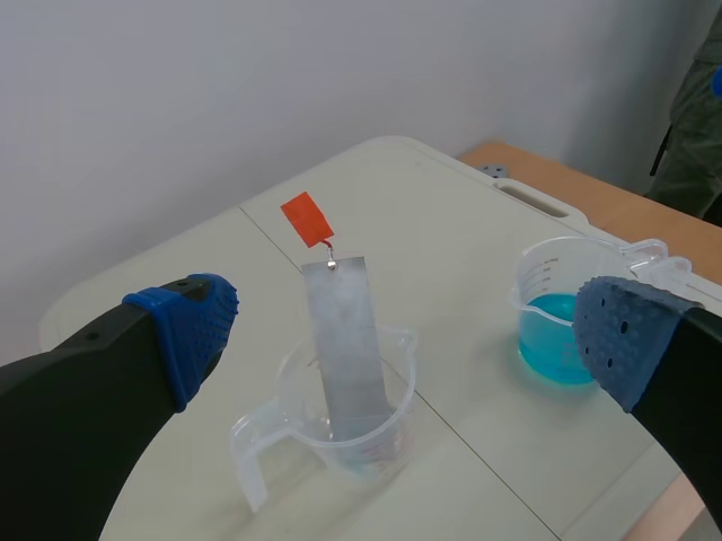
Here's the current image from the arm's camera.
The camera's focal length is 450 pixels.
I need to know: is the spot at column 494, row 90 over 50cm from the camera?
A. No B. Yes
B
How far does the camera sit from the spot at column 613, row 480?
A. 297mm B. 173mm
A
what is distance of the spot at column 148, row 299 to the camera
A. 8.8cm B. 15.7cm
A
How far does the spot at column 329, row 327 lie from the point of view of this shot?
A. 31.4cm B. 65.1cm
A
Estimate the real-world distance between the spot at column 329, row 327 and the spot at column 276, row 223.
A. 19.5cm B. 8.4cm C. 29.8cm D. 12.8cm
C
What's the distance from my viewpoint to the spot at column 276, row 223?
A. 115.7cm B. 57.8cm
B
